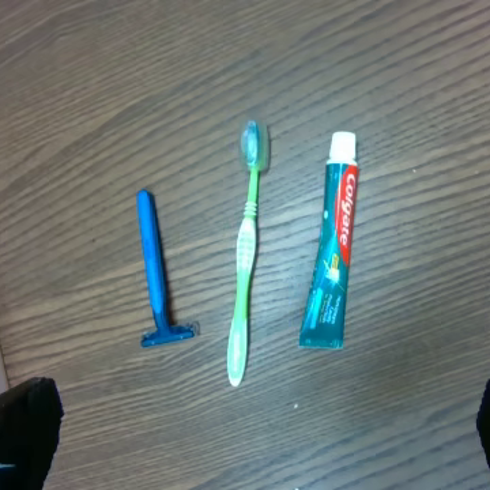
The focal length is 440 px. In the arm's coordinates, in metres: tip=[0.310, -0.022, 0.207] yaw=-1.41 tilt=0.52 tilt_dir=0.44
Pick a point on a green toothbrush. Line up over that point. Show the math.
Green toothbrush: pixel (256, 136)
Spot straight below the gripper: (312, 317)
Gap right in the picture ≈ -0.039 m
Gap up in the picture ≈ 0.125 m
Picture right, in the arm's axes = (cos(yaw), sin(yaw)) = (cos(-1.41), sin(-1.41)) = (0.160, -0.987)
Picture up, in the arm's axes = (-sin(yaw), cos(yaw)) = (0.987, 0.160)
Move = gap right × picture right + gap up × picture up = -0.039 × (0.160, -0.987) + 0.125 × (0.987, 0.160) = (0.117, 0.058) m
Target = tip + move = (0.310, -0.022) + (0.117, 0.058) = (0.427, 0.036) m
Distance to move = √(0.117² + 0.058²) = 0.131 m
Lined up to begin with (within 0.02 m)? 0.131 ≥ 0.02, so no
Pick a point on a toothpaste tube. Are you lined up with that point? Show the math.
Toothpaste tube: pixel (323, 327)
Spot straight below the gripper: (312, 317)
Gap right in the picture ≈ 0.007 m
Gap up in the picture ≈ -0.006 m
Picture right, in the arm's axes = (cos(yaw), sin(yaw)) = (cos(-1.41), sin(-1.41)) = (0.160, -0.987)
Picture up, in the arm's axes = (-sin(yaw), cos(yaw)) = (0.987, 0.160)
Move = gap right × picture right + gap up × picture up = 0.007 × (0.160, -0.987) + (-0.006) × (0.987, 0.160) = (-0.005, -0.008) m
Target = tip + move = (0.310, -0.022) + (-0.005, -0.008) = (0.305, -0.030) m
Distance to move = √((-0.005)² + (-0.008)²) = 0.009 m
Lined up (within 0.02 m)? 0.009 < 0.02, so yes
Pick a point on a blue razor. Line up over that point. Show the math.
Blue razor: pixel (168, 332)
Spot straight below the gripper: (312, 317)
Gap right in the picture ≈ -0.105 m
Gap up in the picture ≈ -0.013 m
Picture right, in the arm's axes = (cos(yaw), sin(yaw)) = (cos(-1.41), sin(-1.41)) = (0.160, -0.987)
Picture up, in the arm's axes = (-sin(yaw), cos(yaw)) = (0.987, 0.160)
Move = gap right × picture right + gap up × picture up = -0.105 × (0.160, -0.987) + (-0.013) × (0.987, 0.160) = (-0.030, 0.102) m
Target = tip + move = (0.310, -0.022) + (-0.030, 0.102) = (0.280, 0.080) m
Distance to move = √((-0.030)² + 0.102²) = 0.106 m
Lined up to begin with (within 0.02 m)? 0.106 ≥ 0.02, so no
